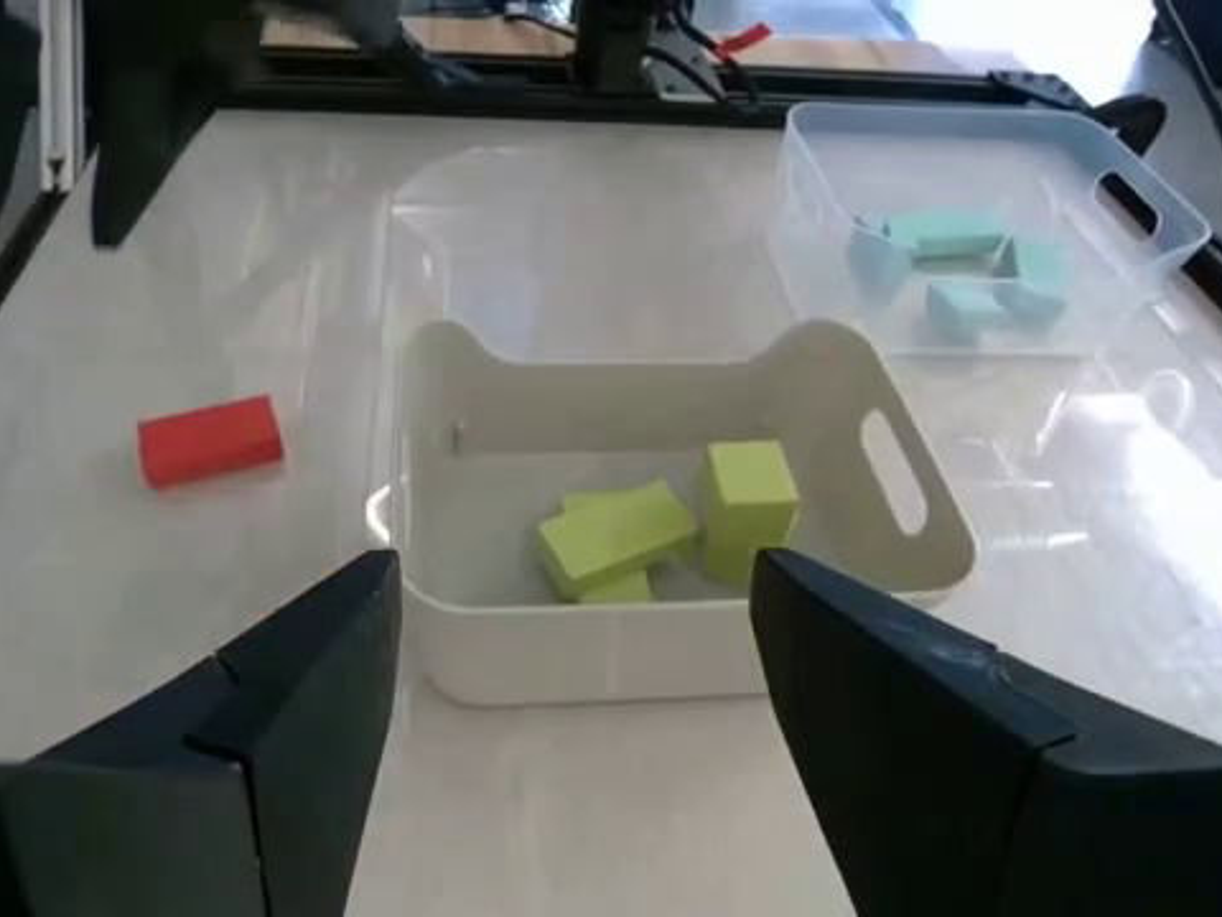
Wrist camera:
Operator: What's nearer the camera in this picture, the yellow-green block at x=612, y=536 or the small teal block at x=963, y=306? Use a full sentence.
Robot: Measured from the camera, the closer of the yellow-green block at x=612, y=536 and the small teal block at x=963, y=306 is the yellow-green block.
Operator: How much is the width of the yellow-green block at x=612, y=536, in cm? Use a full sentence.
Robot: The real width of the yellow-green block at x=612, y=536 is roughly 3.2 cm.
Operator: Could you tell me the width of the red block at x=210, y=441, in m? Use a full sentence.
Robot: The red block at x=210, y=441 is roughly 0.031 m across.
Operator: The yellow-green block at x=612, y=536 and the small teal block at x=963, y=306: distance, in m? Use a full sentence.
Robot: The straight-line distance between the yellow-green block at x=612, y=536 and the small teal block at x=963, y=306 is 0.249 m.
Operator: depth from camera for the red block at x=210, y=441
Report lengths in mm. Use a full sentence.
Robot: From the lens, the red block at x=210, y=441 is about 372 mm away.
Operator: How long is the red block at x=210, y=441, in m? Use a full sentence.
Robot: The estimate for the length of the red block at x=210, y=441 is 0.059 m.
